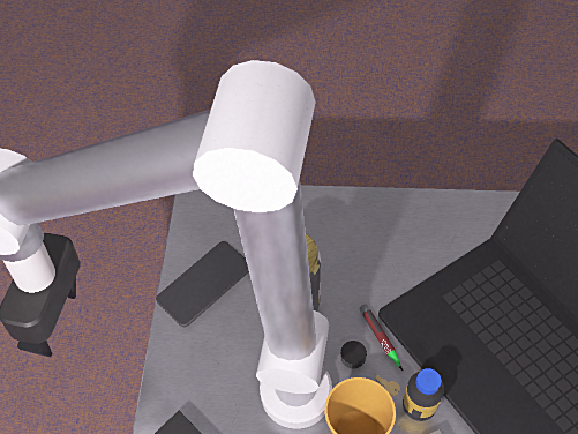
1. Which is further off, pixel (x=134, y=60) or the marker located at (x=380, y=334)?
pixel (x=134, y=60)
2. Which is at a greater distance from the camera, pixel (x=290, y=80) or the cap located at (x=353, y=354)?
the cap located at (x=353, y=354)
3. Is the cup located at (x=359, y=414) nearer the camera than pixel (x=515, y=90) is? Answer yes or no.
yes
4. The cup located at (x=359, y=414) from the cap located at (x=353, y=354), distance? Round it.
8cm
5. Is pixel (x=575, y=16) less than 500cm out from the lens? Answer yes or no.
yes
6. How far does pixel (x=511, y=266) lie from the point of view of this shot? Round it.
109cm
